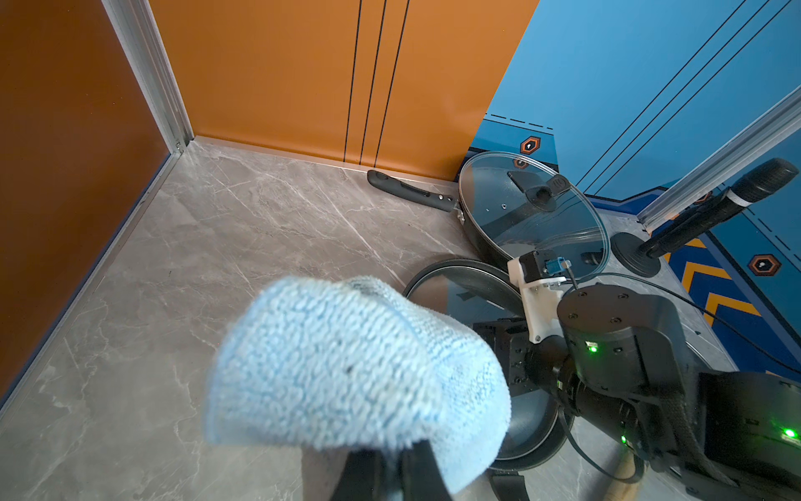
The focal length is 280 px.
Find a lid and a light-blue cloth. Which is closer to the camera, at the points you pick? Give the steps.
Lid: pixel (527, 218), depth ≈ 54.9 cm
Light-blue cloth: pixel (340, 368), depth ≈ 7.2 cm
Comparison: 7.2 < 54.9
Closer: light-blue cloth
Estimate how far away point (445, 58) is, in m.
0.497
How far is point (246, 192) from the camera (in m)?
0.522
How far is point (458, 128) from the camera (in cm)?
60.3
